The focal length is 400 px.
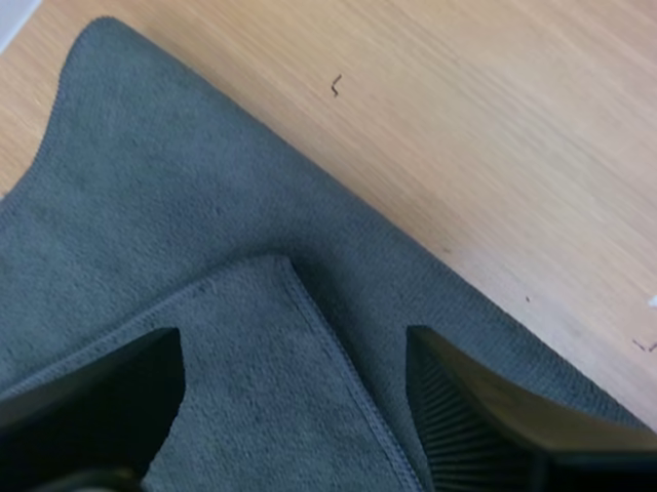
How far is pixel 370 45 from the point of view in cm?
17.1

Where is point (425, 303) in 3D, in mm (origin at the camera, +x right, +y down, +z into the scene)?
(35, 24, 157)

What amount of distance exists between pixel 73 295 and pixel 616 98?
244 millimetres

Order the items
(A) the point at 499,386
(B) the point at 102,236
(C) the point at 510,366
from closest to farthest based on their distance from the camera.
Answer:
(A) the point at 499,386, (C) the point at 510,366, (B) the point at 102,236

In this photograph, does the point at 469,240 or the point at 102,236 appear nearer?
the point at 469,240

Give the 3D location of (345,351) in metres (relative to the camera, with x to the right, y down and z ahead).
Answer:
(0.004, 0.043, 0.160)

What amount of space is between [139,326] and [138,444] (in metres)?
0.088

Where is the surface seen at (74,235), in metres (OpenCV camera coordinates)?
(-0.121, -0.004, 0.183)

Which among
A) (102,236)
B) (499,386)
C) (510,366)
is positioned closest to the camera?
(499,386)

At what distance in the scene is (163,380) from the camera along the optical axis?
4.34 inches

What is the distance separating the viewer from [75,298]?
181 mm

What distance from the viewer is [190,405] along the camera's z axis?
0.555 ft

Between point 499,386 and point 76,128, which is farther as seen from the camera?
point 76,128

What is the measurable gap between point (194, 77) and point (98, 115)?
5.1 centimetres

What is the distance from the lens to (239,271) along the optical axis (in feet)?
0.551

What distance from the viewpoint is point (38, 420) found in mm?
65

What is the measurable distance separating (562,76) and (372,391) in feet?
0.479

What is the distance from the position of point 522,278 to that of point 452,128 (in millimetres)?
66

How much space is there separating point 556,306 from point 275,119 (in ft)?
0.456

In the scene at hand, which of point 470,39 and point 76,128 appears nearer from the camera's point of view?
point 470,39

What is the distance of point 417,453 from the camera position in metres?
0.153

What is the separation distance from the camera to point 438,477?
0.089 meters

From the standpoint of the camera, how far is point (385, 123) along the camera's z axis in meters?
0.168
